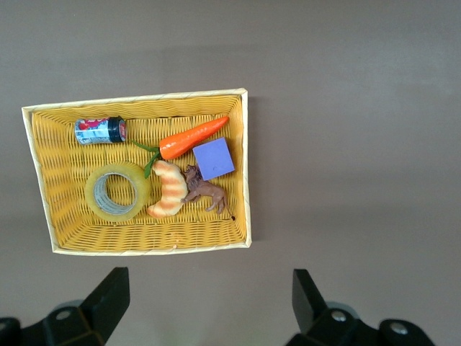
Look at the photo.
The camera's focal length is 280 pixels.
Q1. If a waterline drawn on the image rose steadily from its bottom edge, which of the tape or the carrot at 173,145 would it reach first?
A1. the tape

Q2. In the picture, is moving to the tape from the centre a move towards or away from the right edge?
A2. away from

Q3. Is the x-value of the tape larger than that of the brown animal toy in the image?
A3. no

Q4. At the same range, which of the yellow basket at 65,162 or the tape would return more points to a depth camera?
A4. the yellow basket

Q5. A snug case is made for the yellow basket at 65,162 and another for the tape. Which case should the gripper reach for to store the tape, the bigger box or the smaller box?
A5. the smaller box

